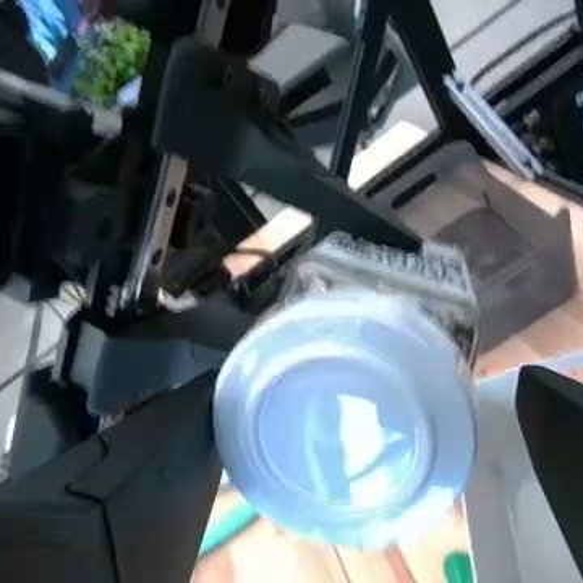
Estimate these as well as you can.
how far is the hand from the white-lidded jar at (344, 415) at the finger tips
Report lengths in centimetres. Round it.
3 cm in a straight line.
